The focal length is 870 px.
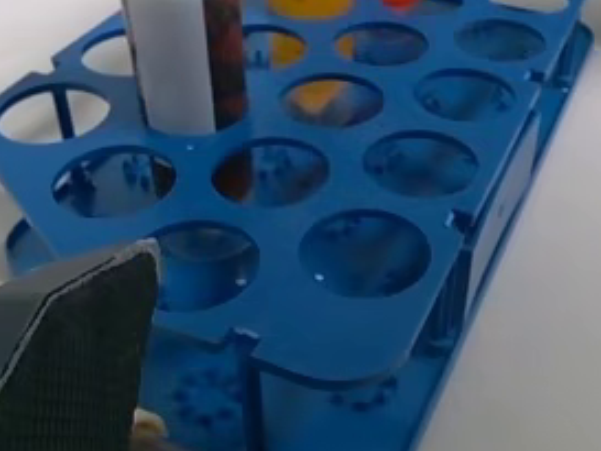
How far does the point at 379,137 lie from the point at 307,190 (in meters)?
0.024

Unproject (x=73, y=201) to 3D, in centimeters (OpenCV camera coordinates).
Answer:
(-5.4, -0.6, 21.5)

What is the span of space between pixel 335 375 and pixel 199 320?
3.0cm

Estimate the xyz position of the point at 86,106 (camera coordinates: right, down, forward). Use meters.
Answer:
(-0.063, -0.036, 0.266)

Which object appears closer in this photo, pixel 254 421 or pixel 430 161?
pixel 254 421

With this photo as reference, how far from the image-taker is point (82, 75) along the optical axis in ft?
0.799

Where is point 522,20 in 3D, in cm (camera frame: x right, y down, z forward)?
(7.0, -6.5, 26.6)

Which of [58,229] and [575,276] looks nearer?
[58,229]

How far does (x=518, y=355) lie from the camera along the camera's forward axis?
8.47 inches

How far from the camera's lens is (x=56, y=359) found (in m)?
0.076

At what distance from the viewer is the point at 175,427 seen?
19.9cm

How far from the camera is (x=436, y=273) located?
7.03 inches

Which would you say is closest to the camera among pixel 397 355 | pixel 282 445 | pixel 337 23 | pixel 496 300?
pixel 397 355

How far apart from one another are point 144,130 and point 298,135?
0.039 metres

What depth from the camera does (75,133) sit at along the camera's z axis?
261 mm

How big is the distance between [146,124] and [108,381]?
147mm

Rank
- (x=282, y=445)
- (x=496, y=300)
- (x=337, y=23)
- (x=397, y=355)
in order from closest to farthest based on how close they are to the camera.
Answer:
(x=397, y=355) → (x=282, y=445) → (x=496, y=300) → (x=337, y=23)

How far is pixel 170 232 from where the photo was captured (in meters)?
0.195

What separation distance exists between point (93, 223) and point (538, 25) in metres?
0.150

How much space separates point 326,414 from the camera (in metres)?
0.201

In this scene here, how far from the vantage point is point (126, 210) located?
0.696 ft

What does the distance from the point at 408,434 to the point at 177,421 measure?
0.052 meters

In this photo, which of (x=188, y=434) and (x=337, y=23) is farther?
(x=337, y=23)
